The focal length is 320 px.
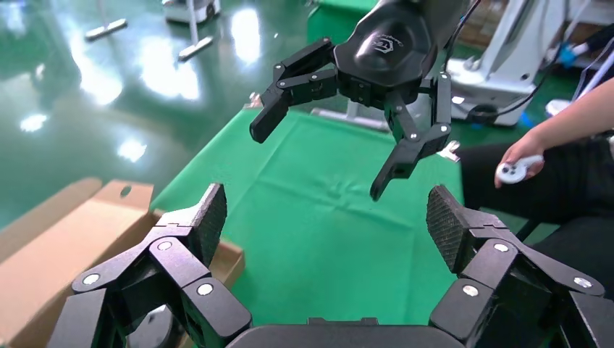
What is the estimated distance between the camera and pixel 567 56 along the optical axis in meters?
2.946

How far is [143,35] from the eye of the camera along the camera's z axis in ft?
9.417

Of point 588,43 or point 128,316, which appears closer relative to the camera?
point 128,316

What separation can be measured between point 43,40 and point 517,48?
11.750 feet

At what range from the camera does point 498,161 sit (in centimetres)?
71.9

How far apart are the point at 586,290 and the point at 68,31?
3.716 m

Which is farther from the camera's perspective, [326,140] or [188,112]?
[188,112]

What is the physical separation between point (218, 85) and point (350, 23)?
1150mm

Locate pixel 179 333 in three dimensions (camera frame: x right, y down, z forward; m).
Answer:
(-0.176, 0.212, 0.427)

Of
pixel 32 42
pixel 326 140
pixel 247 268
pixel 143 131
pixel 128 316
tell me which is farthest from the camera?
pixel 32 42

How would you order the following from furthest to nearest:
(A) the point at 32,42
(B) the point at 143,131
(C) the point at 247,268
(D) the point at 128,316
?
(A) the point at 32,42 > (B) the point at 143,131 > (C) the point at 247,268 > (D) the point at 128,316

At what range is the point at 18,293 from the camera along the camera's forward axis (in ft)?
1.340

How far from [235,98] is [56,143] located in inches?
42.52

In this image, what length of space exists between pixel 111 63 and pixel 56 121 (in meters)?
0.804

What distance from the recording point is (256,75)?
251.9 centimetres

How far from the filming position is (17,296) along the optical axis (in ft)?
1.333

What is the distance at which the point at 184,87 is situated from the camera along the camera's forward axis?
227.2 centimetres

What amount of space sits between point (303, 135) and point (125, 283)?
72.3 centimetres

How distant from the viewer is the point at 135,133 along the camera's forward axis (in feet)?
6.010

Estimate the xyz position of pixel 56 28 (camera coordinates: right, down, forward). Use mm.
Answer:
(-2246, -1336, 2796)

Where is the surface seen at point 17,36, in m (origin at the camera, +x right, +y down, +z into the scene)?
(-2.404, -1.168, 2.592)

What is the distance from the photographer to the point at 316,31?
170.6 cm
